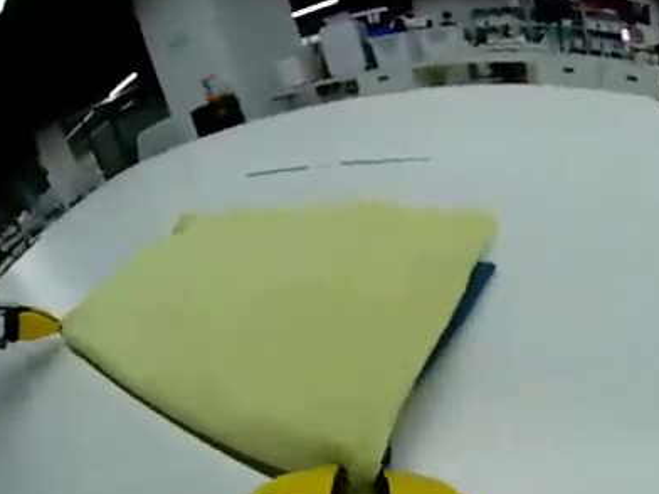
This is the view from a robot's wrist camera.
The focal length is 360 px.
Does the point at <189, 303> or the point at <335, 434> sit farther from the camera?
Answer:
the point at <189, 303>
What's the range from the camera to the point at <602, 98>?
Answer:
~55.6 cm
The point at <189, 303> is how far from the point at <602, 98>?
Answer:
~83.9 cm
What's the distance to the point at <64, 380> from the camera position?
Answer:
~23.9 cm
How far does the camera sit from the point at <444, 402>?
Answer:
~13.8 cm
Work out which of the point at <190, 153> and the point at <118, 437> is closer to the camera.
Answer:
the point at <118, 437>
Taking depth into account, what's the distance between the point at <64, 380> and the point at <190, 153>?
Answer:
~99.3 cm
